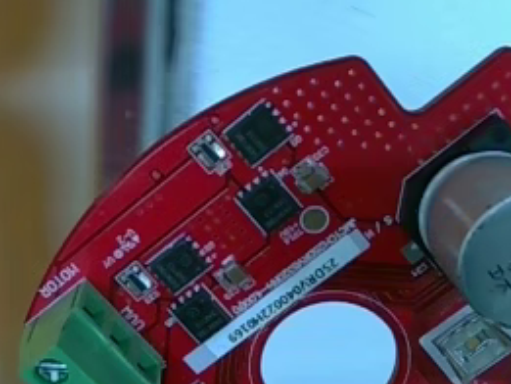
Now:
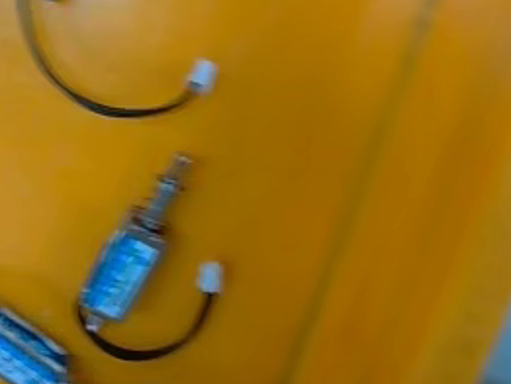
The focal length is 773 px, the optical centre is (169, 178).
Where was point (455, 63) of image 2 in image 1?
out of view
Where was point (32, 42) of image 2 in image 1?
out of view
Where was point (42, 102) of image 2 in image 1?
out of view
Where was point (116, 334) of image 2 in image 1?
out of view
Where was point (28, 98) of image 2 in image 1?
out of view
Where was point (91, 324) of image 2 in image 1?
out of view
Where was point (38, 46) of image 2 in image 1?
out of view
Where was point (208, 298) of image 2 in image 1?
out of view
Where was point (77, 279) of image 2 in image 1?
out of view
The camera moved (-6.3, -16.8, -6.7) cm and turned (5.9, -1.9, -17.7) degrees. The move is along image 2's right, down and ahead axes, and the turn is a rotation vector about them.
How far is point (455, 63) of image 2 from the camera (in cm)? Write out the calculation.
Same point in image 1: out of view, so can't triangulate
Estimated depth: about 19.6 cm
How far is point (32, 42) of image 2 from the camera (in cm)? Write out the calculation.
Same point in image 1: out of view, so can't triangulate
Estimated depth: about 21.9 cm
